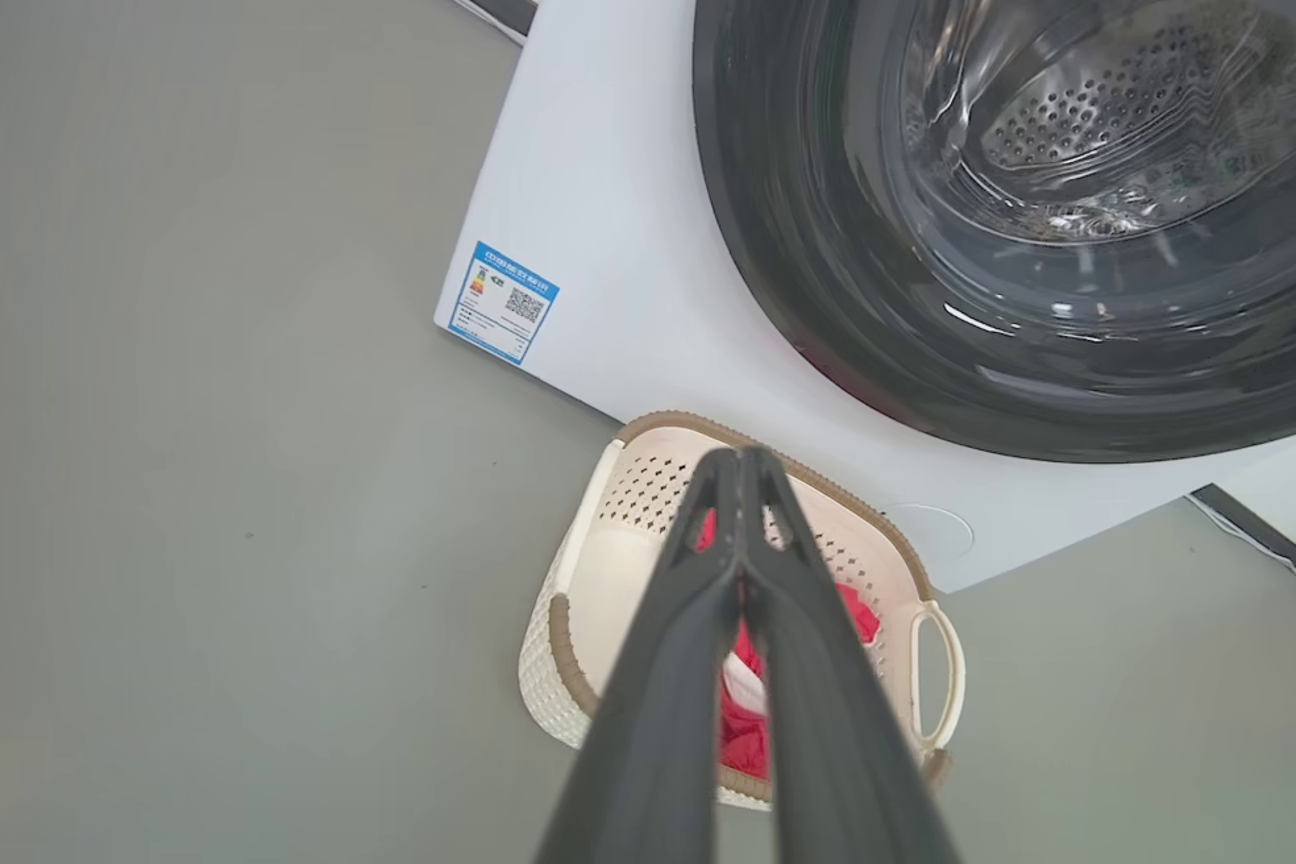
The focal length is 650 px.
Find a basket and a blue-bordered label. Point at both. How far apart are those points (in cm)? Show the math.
Basket: pixel (613, 539), depth ≈ 57.3 cm
Blue-bordered label: pixel (507, 295), depth ≈ 54.6 cm
Gap across the image ≈ 23.0 cm
Depth gap = 57.3 − 54.6 = 2.7 cm
Distance = √(gap across the image² + depth gap²) = √(23.0² + 2.7²) = 23.2 cm
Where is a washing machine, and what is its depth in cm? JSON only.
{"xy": [1022, 203], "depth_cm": 44.5}
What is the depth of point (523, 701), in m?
0.47
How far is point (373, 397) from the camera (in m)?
0.54
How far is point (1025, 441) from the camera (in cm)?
49.9
